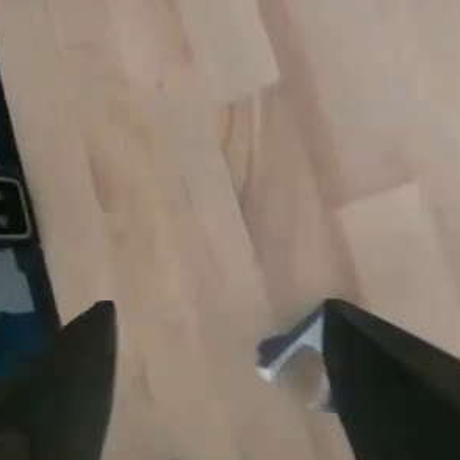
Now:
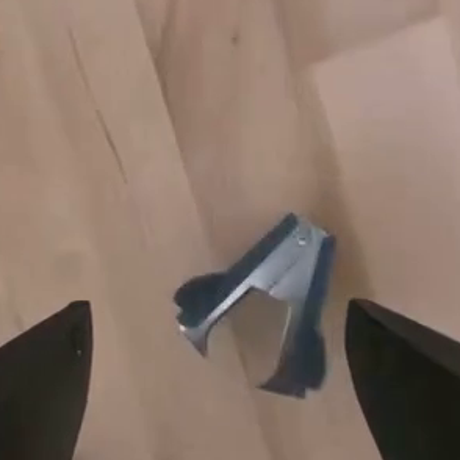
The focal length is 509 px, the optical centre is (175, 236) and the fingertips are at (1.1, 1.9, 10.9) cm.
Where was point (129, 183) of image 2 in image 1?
[220, 278]
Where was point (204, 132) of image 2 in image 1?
[270, 246]
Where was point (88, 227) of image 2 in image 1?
[191, 305]
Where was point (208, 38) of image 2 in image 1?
[273, 188]
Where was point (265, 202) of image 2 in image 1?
[309, 290]
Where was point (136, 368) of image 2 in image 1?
[224, 399]
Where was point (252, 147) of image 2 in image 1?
[301, 256]
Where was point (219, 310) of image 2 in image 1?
[284, 359]
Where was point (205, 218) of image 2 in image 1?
[270, 300]
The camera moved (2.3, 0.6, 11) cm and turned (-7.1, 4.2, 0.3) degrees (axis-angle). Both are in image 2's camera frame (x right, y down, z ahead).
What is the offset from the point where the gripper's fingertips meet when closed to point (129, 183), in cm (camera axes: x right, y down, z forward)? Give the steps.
Match in image 1: (220, 278)
Lens distortion: small
Without the rotation = (220, 278) rotated by (7.1, -4.2, -0.3) degrees = (183, 215)
Parallax in x = 183 - 129 = 54 px
Pixels from centre = 183 - 175 = 8 px
Depth = (focal length * move right - pixels from centre * move ahead) / parallax = (509 * 2.3 - 8 * 11) / 54 = (1170.7 - 88) / 54 = 1082.7 / 54 = 20.1 cm
Right of the camera = (x - centre x) * depth / focal length = (129 - 175) * 20.1 / 509 = -1.8 cm
Down from the camera = (y - centre y) * depth / focal length = (183 - 236) * 20.1 / 509 = -2.1 cm
From the fingertips = (right, down, depth) - fingertips = (-1.8, -2.1, 20.1) - (1.1, 1.9, 10.9) = (-2.9, -4.0, 9.2) cm
Between the fingers? no
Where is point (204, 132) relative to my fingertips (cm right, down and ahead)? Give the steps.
Match in image 1: (270, 246)
Lens distortion: small
Without the rotation = (270, 246) rotated by (7.1, -4.2, -0.3) degrees = (232, 183)
Parallax in y = 183 - 132 = 51 px
Pixels from centre = 183 - 236 = -53 px
Depth = (focal length * move down - pixels from centre * move ahead) / parallax = (509 * 0.6 - (-53) * 11) / 51 = (305.4 - (-583)) / 51 = 888.4 / 51 = 17.4 cm
Right of the camera = (x - centre x) * depth / focal length = (204 - 175) * 17.4 / 509 = 1.0 cm
Down from the camera = (y - centre y) * depth / focal length = (132 - 236) * 17.4 / 509 = -3.6 cm
From the fingertips = (right, down, depth) - fingertips = (1.0, -3.6, 17.4) - (1.1, 1.9, 10.9) = (-0.1, -5.5, 6.5) cm
Between the fingers? no
